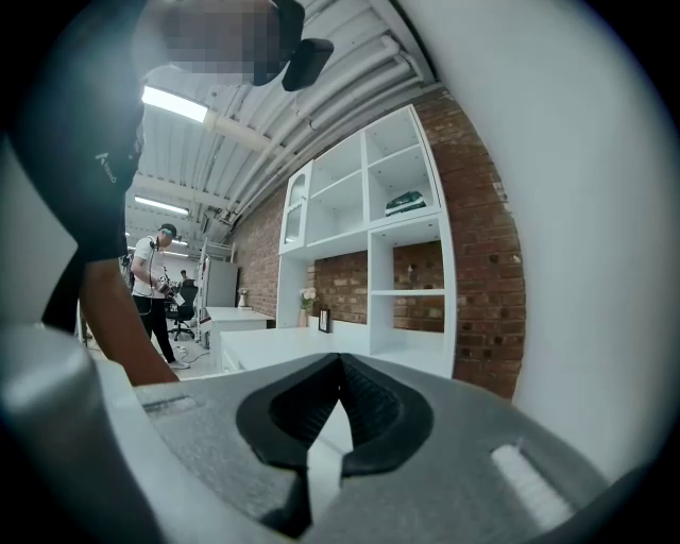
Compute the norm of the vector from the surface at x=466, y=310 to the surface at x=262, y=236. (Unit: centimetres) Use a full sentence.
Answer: The segment joining the surface at x=466, y=310 and the surface at x=262, y=236 has a length of 252.3 centimeters.
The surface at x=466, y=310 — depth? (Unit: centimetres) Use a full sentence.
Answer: The surface at x=466, y=310 sits 61.1 centimeters from the camera.
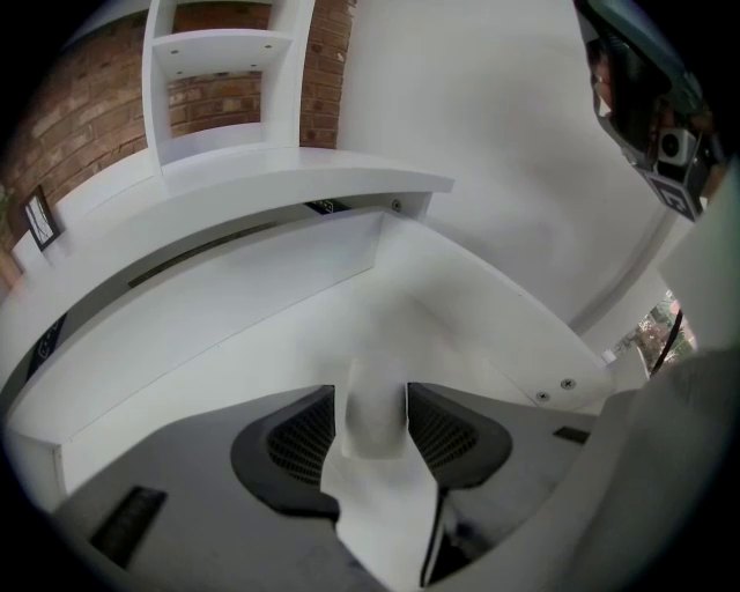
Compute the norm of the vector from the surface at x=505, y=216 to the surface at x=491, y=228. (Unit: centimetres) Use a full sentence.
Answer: The segment joining the surface at x=505, y=216 and the surface at x=491, y=228 has a length of 5.0 centimeters.
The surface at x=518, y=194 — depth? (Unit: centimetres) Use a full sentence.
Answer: The surface at x=518, y=194 sits 31.9 centimeters from the camera.
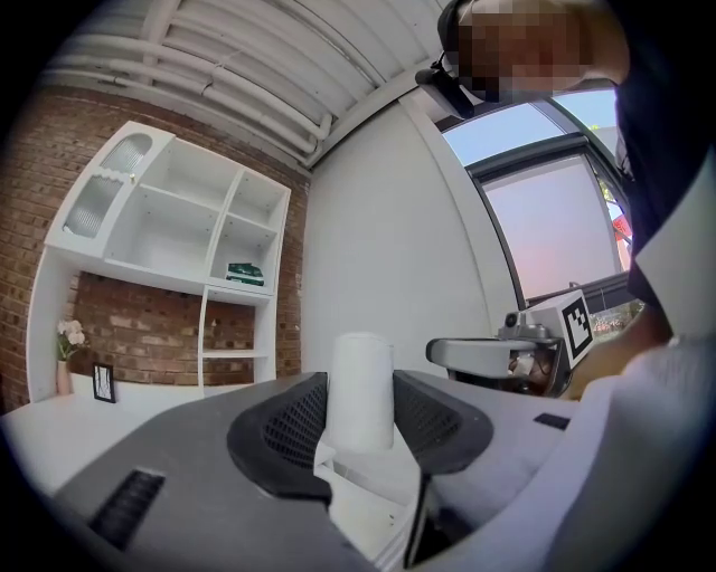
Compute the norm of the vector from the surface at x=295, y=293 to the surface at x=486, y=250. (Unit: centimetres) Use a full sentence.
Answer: The segment joining the surface at x=295, y=293 and the surface at x=486, y=250 has a length of 113.1 centimeters.
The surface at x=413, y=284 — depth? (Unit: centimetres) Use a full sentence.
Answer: The surface at x=413, y=284 sits 67.1 centimeters from the camera.
